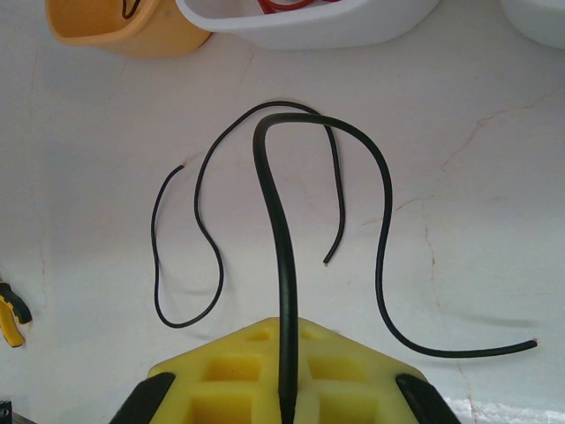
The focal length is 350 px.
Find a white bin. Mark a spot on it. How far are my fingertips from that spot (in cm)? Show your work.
Where the fingertips would meet: at (285, 336), depth ≈ 9.4 cm
White bin: at (346, 22), depth ≈ 16.1 cm
Ahead = object depth - fingertip depth = 16.1 - 9.4 = 6.7 cm
Right of the fingertips ≈ 2.9 cm
Down from the fingertips ≈ -12.2 cm
Distance = sqrt(ahead^2 + right^2 + down^2) = sqrt(6.7^2 + 2.9^2 + (-12.2)^2) = 14.2 cm
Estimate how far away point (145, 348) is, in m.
0.32
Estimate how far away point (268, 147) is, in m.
0.25
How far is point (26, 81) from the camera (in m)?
0.47
